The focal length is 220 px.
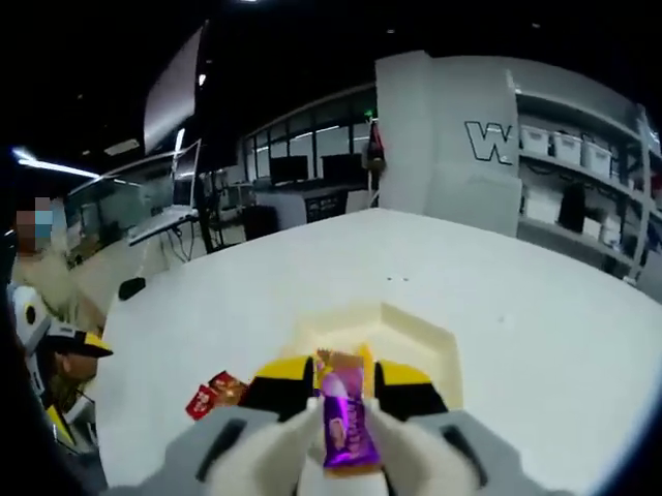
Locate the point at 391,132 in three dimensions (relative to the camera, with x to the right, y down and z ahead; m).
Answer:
(0.585, -1.488, 2.162)

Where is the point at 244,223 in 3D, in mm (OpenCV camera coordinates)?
(-1228, -468, 2543)

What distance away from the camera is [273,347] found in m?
0.267

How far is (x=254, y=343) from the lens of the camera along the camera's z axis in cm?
27.1

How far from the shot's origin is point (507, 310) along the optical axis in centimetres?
30.2

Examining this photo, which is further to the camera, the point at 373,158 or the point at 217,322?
the point at 373,158

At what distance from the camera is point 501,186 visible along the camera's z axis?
0.700m

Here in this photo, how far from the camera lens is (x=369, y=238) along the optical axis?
2.181 ft

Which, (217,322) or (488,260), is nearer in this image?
(217,322)

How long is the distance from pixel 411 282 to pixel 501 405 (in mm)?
291

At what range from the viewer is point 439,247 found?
58.5 centimetres

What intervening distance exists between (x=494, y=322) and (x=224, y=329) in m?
0.434

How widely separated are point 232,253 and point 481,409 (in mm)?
665

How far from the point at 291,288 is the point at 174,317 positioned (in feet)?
0.797

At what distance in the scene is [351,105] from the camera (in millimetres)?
2893

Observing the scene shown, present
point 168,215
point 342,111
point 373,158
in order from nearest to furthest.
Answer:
point 168,215 → point 373,158 → point 342,111

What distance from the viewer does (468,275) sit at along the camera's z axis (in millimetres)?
428

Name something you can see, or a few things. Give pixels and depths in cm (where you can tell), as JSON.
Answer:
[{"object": "shallow cream rectangular container", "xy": [429, 346], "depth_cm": 24.1}, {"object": "purple foil-wrapped snack", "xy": [344, 426]}]
